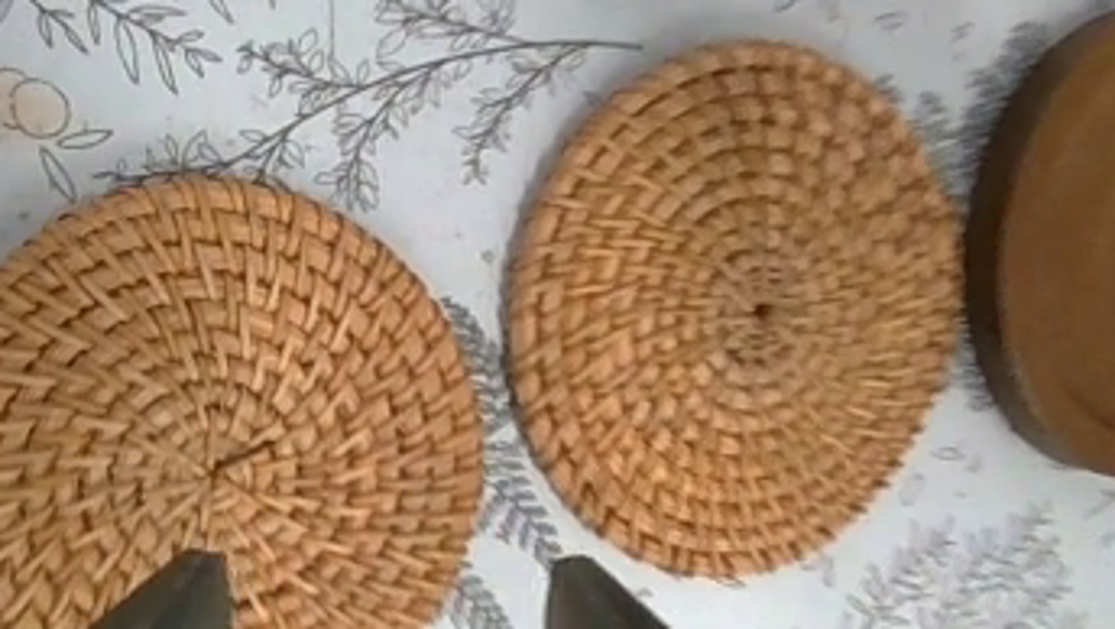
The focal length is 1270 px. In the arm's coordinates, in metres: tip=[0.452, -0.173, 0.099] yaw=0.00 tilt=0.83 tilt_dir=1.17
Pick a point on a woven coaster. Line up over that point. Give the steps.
Woven coaster: pixel (199, 367)
Spot straight below the gripper: (220, 476)
Gap right in the picture ≈ -0.004 m
Gap up in the picture ≈ 0.018 m
Picture right, in the arm's axes = (cos(yaw), sin(yaw)) = (cos(0.00), sin(0.00)) = (1.000, 0.000)
Picture up, in the arm's axes = (-sin(yaw), cos(yaw)) = (0.000, 1.000)
Move = gap right · picture right + gap up · picture up = -0.004 · (1.000, 0.000) + 0.018 · (0.000, 1.000) = (-0.004, 0.018) m
New position = tip + move = (0.452, -0.173) + (-0.004, 0.018) = (0.448, -0.155) m
Length of the move = √((-0.004)² + 0.018²) = 0.018 m
Lined up before the move (within 0.02 m)? 0.018 < 0.02, so yes
